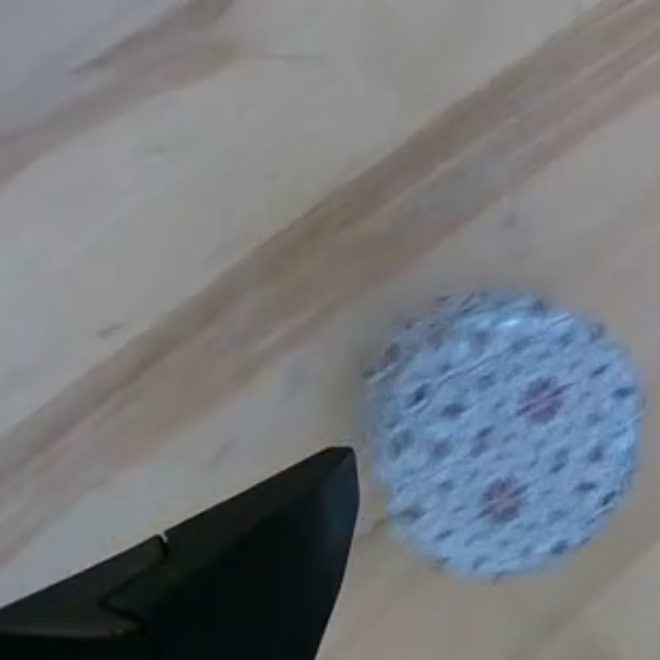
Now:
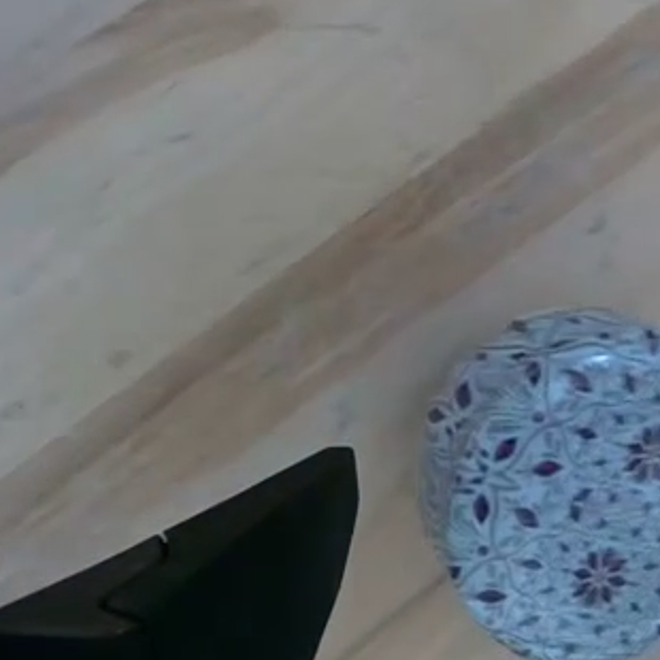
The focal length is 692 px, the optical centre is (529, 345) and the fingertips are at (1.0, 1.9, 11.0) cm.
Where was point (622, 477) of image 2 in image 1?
[519, 418]
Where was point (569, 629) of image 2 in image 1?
[479, 541]
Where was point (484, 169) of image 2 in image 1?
[413, 172]
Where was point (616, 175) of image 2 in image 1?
[530, 174]
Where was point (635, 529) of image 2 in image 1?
[532, 461]
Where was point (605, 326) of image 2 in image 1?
[505, 297]
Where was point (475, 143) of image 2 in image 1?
[405, 151]
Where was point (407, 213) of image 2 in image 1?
[347, 211]
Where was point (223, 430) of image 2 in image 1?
[196, 390]
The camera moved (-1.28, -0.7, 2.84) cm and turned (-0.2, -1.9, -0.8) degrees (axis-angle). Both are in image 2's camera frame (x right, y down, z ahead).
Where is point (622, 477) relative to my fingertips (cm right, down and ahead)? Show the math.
Same point in image 1: (519, 418)
Lens distortion: small
With the camera's turn undone = (519, 418) rotated by (0.2, 1.9, 0.8) degrees = (541, 416)
Parallax in x = 541 - 622 = -81 px
Pixels from centre = 541 - 529 = 12 px
Depth = (focal length · move right - pixels from centre · move ahead) / parallax = (692 · (-1.28) - 12 · 2.84) / (-81) = (-885.76 - 34.08) / (-81) = -919.84 / (-81) = 11.4 cm
Right of the camera = (x - centre x) · depth / focal length = (622 - 529) · 11.4 / 692 = 1.5 cm
Down from the camera = (y - centre y) · depth / focal length = (477 - 345) · 11.4 / 692 = 2.2 cm
Offset = (right, down, depth) - fingertips = (1.5, 2.2, 11.4) - (1.0, 1.9, 11.0) = (0.5, 0.3, 0.4) cm
Between the fingers? yes
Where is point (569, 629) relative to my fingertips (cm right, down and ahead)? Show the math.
Same point in image 1: (479, 541)
Lens distortion: small
With the camera's turn undone = (479, 541) rotated by (0.2, 1.9, 0.8) degrees = (499, 537)
Parallax in y = 537 - 629 = -92 px
Pixels from centre = 537 - 345 = 192 px
Depth = (focal length · move down - pixels from centre · move ahead) / parallax = (692 · (-0.7) - 192 · 2.84) / (-92) = (-484.4 - 545.28) / (-92) = -1029.68 / (-92) = 11.2 cm
Right of the camera = (x - centre x) · depth / focal length = (569 - 529) · 11.2 / 692 = 0.6 cm
Down from the camera = (y - centre y) · depth / focal length = (629 - 345) · 11.2 / 692 = 4.6 cm
Offset = (right, down, depth) - fingertips = (0.6, 4.6, 11.2) - (1.0, 1.9, 11.0) = (-0.4, 2.7, 0.2) cm
Between the fingers? no
